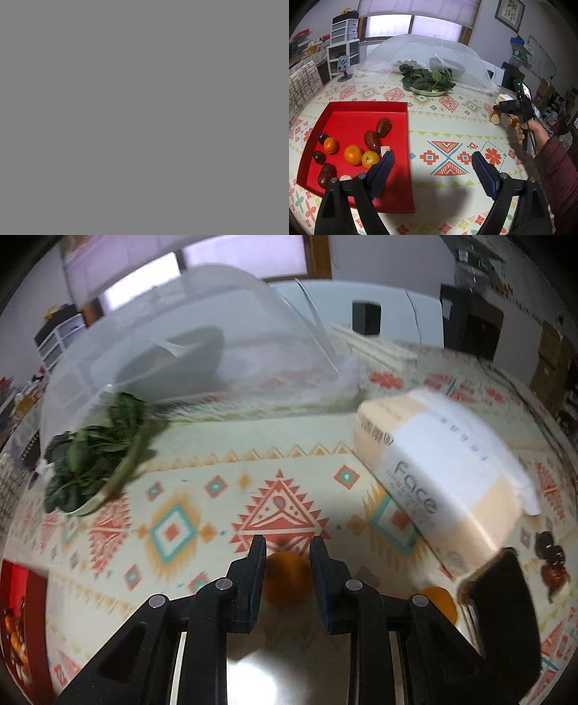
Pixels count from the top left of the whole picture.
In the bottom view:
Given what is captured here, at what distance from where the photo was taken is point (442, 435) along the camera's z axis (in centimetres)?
11.4

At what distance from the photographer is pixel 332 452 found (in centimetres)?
19.5

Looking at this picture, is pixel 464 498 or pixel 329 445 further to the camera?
pixel 329 445

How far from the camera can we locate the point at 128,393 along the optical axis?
0.20m

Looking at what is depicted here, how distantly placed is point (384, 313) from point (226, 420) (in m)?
0.63

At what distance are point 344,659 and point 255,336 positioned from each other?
0.29m

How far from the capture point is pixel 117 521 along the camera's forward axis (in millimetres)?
179

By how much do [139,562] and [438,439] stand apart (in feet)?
0.80

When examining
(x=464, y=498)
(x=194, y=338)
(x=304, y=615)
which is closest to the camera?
(x=464, y=498)

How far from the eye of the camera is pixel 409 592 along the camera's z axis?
119 mm

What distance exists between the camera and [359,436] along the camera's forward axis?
0.16m

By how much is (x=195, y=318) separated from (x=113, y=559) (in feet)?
0.96

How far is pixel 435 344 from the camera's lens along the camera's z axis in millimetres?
510

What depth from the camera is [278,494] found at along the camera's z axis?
0.18 m

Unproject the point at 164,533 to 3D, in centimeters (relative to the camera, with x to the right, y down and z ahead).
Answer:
(-10.4, 4.1, 16.7)

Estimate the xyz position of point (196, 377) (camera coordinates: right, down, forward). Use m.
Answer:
(-0.104, -0.126, 0.225)

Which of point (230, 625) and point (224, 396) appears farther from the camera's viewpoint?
point (224, 396)
